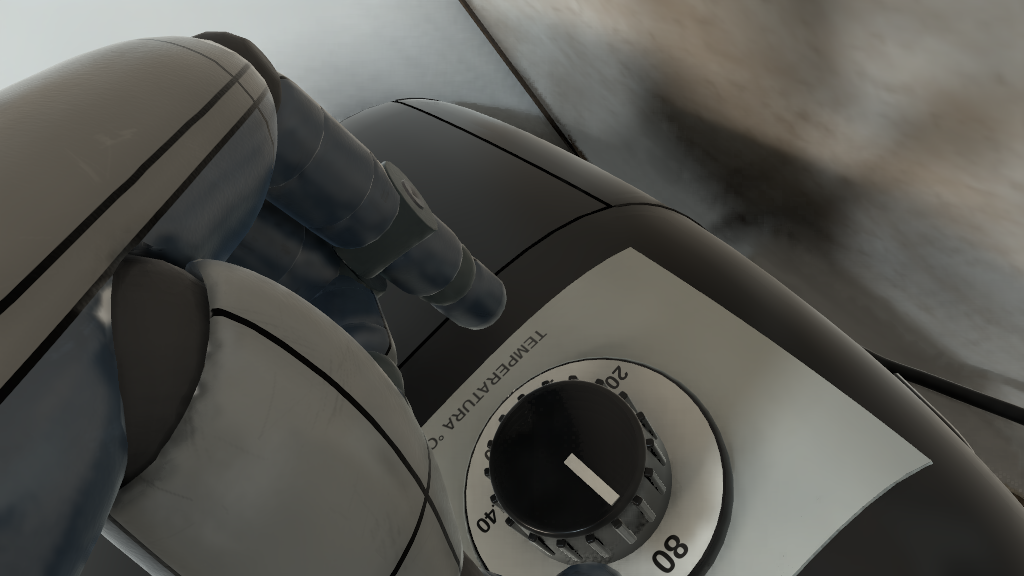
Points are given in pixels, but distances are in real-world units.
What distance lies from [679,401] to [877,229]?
0.140 metres

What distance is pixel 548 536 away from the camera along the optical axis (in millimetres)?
187

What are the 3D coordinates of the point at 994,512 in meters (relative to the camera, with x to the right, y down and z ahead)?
(0.112, 0.052, 0.209)

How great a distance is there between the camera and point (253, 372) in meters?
0.081

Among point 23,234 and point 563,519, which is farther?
point 563,519

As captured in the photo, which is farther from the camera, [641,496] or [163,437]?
[641,496]

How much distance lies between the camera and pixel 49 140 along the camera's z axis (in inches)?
3.25

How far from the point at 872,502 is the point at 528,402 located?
8.1cm

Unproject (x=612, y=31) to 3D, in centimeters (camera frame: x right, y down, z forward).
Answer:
(3.7, -9.6, 33.6)

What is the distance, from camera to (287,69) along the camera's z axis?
392 mm

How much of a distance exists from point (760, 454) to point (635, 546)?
0.037 metres

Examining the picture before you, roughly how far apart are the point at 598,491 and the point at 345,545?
107mm

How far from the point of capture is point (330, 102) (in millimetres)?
408

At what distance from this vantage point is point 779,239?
385mm

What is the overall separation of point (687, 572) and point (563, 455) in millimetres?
37

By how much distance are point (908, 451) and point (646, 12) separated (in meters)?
0.168

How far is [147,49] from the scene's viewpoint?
0.351ft

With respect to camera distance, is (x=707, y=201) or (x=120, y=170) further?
(x=707, y=201)

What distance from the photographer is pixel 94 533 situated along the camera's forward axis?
0.230 ft

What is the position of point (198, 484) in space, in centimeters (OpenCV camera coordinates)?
(-2.7, 1.7, 7.9)

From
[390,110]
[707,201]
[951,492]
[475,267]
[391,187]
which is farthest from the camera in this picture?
[707,201]

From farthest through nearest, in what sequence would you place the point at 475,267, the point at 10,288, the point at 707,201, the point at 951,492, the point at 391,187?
the point at 707,201 > the point at 951,492 > the point at 475,267 > the point at 391,187 > the point at 10,288

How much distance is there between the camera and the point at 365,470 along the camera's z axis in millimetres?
87
